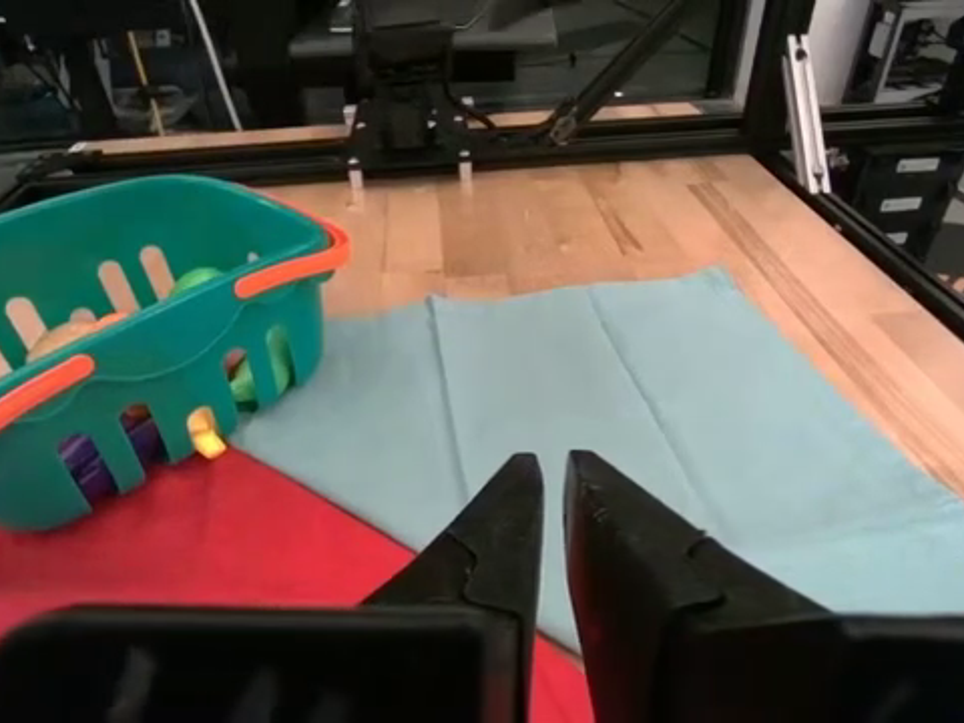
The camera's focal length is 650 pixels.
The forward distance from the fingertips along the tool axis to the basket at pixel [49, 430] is 0.145 m.
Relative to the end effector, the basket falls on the left.
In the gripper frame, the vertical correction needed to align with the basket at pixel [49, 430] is 0.060 m down.
